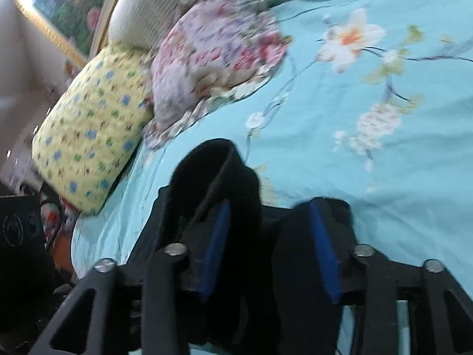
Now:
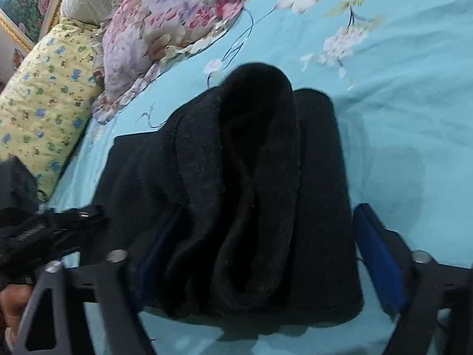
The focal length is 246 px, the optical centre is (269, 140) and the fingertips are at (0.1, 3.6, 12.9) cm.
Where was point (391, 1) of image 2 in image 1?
[431, 76]
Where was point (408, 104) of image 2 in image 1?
[420, 223]
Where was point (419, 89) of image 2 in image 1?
[435, 209]
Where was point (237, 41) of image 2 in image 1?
[278, 95]
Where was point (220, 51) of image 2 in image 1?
[262, 103]
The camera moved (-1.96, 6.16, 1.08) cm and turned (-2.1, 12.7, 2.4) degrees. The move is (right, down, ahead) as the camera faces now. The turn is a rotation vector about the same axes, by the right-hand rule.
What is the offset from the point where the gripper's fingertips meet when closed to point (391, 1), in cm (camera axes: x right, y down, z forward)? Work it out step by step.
Match in image 1: (431, 76)
Lens distortion: too large to triangulate
Depth by eye: about 17.7 cm
Right of the camera: about 11.0 cm
Down from the camera: about -12.5 cm
Offset = (right, down, depth) - fingertips = (11.0, -12.5, 17.7) - (0.1, 3.6, 12.9) = (10.9, -16.1, 4.8) cm
Would closing now pinch that exact spot? no
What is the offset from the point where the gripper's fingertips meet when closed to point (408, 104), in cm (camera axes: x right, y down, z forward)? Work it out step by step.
Match in image 1: (420, 223)
Lens distortion: too large to triangulate
Depth by eye: about 12.5 cm
Right of the camera: about 8.0 cm
Down from the camera: about -2.1 cm
Offset = (right, down, depth) - fingertips = (8.0, -2.1, 12.5) - (0.1, 3.6, 12.9) = (7.9, -5.7, -0.4) cm
Would closing now pinch that exact spot? no
